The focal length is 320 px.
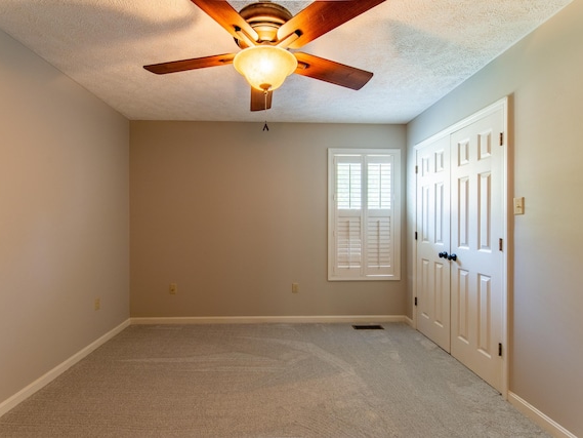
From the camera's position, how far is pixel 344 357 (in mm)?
2907

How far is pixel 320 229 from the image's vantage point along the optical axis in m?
3.93

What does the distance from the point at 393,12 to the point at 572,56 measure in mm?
1026

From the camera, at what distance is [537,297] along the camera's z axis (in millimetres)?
2047

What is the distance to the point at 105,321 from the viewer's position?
3.24 m

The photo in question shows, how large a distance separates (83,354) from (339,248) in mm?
2857

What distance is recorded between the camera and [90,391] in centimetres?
230

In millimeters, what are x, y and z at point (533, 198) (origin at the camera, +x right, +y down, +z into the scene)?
(1557, -132, 2083)

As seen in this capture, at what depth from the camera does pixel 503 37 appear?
84.7 inches

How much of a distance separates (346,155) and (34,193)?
3.12 meters

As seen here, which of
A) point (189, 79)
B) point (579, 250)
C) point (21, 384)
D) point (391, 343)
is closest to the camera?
point (579, 250)

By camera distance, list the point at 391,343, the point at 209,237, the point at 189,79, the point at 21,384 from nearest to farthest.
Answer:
the point at 21,384
the point at 189,79
the point at 391,343
the point at 209,237

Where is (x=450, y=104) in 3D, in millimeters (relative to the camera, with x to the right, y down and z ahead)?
(1487, -1076, 3009)

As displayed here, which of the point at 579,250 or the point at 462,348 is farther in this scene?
the point at 462,348

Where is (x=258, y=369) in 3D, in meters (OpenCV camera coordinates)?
(-0.28, 1.26, 2.65)

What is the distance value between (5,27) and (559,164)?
353 centimetres

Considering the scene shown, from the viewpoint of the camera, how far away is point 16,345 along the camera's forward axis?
2123 mm

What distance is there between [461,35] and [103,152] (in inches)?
130

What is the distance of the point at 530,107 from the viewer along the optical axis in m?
2.10

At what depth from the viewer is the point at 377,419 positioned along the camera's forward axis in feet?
6.67

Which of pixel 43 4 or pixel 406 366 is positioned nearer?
pixel 43 4

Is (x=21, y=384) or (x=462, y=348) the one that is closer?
(x=21, y=384)

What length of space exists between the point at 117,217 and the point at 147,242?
463 mm
